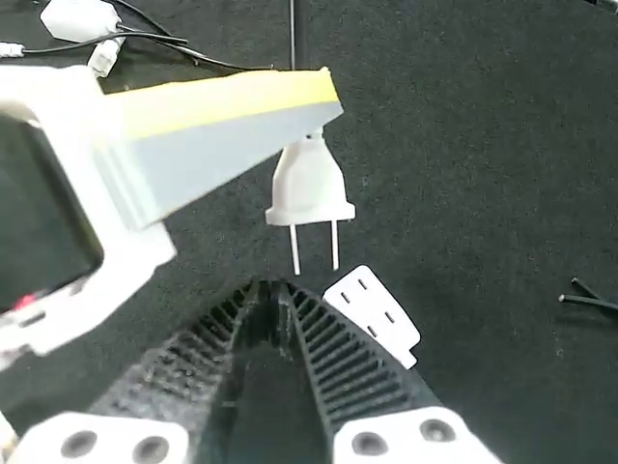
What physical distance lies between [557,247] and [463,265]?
0.058 m

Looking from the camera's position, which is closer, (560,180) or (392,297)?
(392,297)

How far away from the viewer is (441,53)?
333mm

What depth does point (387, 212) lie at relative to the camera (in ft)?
0.891

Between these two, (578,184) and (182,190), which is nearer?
(182,190)

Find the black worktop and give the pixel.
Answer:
(483, 145)

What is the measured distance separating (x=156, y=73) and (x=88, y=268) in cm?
28.2

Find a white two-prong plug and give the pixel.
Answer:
(309, 185)

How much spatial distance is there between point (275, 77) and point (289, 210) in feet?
0.118

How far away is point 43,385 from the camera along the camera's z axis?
0.747 feet

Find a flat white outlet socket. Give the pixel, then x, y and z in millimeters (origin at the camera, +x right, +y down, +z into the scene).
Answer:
(376, 317), at (37, 47, 225)

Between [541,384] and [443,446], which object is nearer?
[443,446]

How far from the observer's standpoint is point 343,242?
262 millimetres

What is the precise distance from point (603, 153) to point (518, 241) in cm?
9.6

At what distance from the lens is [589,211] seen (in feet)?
0.889

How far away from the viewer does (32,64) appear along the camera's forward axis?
33.1 centimetres

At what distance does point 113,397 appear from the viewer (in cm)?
8.3

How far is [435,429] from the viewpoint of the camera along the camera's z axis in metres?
0.079

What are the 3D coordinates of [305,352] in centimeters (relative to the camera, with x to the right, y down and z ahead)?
(0.0, 2.9, 10.1)

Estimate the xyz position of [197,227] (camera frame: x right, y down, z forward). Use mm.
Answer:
(-65, 1, 268)
